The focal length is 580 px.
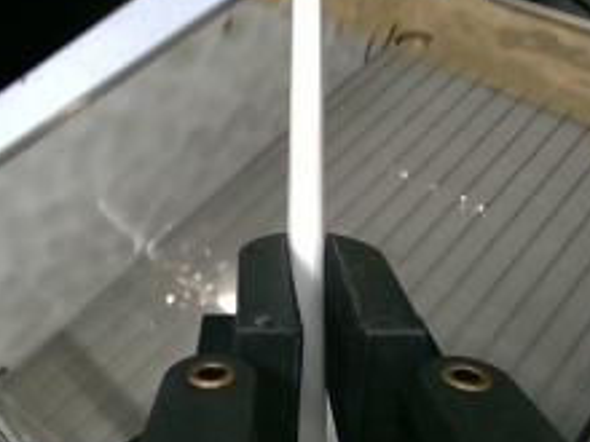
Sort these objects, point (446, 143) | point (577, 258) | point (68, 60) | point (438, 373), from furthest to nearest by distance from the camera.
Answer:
point (68, 60), point (446, 143), point (577, 258), point (438, 373)

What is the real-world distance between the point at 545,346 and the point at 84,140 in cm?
16.2

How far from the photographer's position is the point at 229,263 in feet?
0.72

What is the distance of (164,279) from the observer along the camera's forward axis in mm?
217

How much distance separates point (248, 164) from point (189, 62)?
0.202 feet

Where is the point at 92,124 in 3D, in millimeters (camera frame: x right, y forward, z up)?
(-64, 178, 30)

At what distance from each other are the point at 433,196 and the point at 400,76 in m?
0.07

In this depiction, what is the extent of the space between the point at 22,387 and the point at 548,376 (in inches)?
6.88

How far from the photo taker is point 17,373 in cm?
19.7

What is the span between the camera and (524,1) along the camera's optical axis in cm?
26.0

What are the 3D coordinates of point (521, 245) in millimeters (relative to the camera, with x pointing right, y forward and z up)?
(81, 218, -9)

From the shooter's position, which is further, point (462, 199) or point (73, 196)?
point (462, 199)

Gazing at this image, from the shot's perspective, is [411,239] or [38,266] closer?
[38,266]

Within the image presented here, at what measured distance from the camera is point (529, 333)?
0.20 metres

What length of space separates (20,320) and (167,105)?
0.09 meters

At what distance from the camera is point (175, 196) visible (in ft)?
0.74

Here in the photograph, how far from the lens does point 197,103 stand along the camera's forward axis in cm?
21.1

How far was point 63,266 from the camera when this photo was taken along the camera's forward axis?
19.7 centimetres

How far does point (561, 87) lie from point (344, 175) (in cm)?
10.4

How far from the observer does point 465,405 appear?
65 mm

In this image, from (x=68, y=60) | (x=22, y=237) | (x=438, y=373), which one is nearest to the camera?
(x=438, y=373)

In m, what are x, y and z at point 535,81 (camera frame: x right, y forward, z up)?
(0.105, 0.267, 0.061)

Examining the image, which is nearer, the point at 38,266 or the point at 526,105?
the point at 38,266
